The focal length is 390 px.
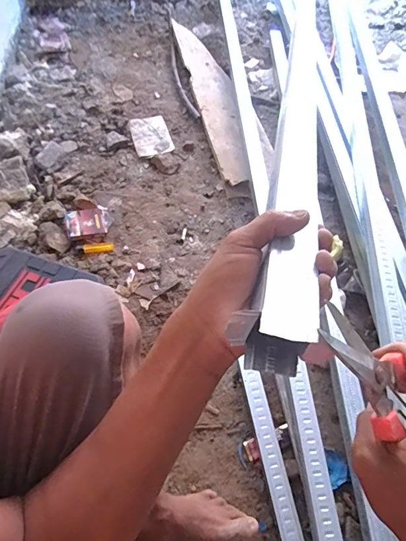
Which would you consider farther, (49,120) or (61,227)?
(49,120)

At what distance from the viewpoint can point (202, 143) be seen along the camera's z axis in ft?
3.625

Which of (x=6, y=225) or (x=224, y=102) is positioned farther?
(x=224, y=102)

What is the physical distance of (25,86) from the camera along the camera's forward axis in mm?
1134

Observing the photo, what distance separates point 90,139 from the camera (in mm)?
1091

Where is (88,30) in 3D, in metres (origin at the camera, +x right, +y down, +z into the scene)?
(-0.398, -0.837, 1.379)

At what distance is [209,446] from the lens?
695 millimetres

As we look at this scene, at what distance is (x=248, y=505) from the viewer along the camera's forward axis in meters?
0.651

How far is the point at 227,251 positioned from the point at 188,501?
47.4 centimetres

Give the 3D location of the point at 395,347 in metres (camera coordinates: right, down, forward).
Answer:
(0.132, 0.053, 0.272)

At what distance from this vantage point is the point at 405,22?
5.110 feet

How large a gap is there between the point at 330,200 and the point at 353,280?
22.9cm

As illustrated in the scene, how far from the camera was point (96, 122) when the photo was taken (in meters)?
1.130

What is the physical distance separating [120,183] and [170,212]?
0.160 meters

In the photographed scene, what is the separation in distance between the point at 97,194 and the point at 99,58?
61.4 centimetres

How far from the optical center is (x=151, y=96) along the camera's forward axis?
3.953ft

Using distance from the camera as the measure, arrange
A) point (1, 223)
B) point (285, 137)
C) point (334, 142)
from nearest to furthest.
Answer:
1. point (1, 223)
2. point (334, 142)
3. point (285, 137)

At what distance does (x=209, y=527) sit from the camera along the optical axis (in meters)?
0.559

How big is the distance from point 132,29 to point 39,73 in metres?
0.416

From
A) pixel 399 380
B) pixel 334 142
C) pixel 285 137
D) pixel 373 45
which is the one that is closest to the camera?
pixel 399 380

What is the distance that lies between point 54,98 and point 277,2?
1.005 metres

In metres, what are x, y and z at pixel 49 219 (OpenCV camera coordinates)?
(-0.346, -0.116, 0.891)

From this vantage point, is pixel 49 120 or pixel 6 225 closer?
pixel 6 225
